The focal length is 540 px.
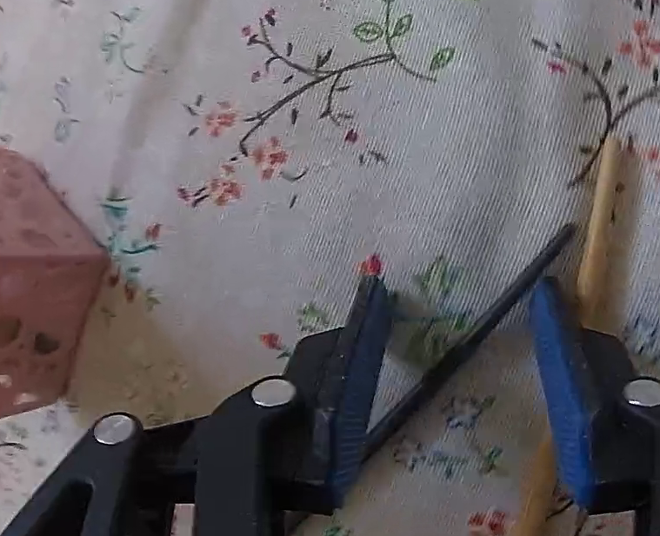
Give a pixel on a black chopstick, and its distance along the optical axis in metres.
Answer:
[463, 350], 0.123 metres

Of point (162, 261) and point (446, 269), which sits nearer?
point (446, 269)

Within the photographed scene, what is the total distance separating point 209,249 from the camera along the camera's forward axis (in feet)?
0.48

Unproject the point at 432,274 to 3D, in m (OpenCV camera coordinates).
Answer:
(0.024, 0.002, 0.125)

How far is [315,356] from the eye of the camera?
0.10 meters

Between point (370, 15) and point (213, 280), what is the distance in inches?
3.24

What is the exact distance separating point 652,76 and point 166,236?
0.451 feet

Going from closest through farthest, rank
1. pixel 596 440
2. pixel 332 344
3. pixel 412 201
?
pixel 596 440
pixel 332 344
pixel 412 201

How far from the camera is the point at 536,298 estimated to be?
0.367 ft

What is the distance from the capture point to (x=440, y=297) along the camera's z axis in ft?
0.41

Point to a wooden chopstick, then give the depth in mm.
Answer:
(603, 220), 109 mm

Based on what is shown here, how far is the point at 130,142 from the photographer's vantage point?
0.516 ft

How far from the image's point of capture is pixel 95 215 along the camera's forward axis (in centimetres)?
16.6

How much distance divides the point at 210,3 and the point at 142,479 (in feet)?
0.42

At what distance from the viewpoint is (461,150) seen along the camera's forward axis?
0.394 ft

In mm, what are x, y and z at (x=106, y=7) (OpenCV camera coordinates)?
(-85, -85, 163)

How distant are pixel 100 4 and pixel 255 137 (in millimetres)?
89

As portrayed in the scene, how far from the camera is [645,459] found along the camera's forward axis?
0.218 feet

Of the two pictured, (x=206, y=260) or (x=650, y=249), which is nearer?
(x=650, y=249)
